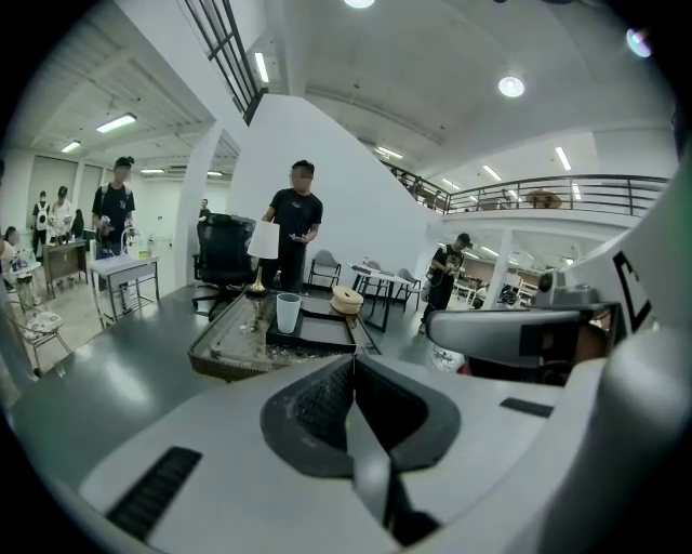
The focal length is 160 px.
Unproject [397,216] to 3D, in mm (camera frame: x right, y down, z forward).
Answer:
(1022, -1241, 3176)

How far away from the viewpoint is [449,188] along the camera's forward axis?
237.14 inches

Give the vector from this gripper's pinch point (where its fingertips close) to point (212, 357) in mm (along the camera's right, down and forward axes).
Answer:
(-372, 164, 229)

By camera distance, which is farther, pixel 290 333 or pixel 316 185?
pixel 316 185

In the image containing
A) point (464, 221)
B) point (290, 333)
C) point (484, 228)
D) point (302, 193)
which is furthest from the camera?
point (464, 221)

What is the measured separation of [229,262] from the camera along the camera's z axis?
5.766ft

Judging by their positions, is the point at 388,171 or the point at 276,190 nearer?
the point at 276,190

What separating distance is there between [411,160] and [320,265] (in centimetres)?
643.0

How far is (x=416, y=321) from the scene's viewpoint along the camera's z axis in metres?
2.736

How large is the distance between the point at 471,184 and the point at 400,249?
5.920 metres

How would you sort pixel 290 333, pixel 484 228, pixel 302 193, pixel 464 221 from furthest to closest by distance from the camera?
pixel 464 221, pixel 484 228, pixel 302 193, pixel 290 333

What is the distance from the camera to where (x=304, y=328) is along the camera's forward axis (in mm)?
609

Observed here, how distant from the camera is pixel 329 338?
0.594 m

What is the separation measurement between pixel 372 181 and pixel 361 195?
374 mm

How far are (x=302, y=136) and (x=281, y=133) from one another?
387mm

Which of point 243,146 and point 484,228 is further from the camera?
point 484,228

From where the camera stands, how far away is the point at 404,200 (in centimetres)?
313.6

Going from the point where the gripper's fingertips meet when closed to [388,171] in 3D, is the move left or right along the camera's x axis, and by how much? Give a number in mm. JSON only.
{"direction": "right", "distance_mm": 814}

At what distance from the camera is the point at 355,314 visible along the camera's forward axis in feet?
2.858

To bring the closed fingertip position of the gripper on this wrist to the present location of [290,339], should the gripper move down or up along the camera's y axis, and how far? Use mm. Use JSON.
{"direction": "down", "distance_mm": 145}

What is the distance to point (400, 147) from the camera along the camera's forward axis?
5.503 m

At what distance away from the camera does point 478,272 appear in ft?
19.356

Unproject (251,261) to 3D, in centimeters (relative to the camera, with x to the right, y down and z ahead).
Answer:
(-126.2, -20.7, 195.6)

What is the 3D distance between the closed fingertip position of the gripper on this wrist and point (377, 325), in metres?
2.253

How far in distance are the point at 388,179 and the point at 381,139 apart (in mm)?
4420

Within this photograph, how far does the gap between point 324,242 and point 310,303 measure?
2.183 m

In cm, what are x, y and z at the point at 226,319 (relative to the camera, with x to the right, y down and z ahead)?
(-45.4, 16.0, 52.1)
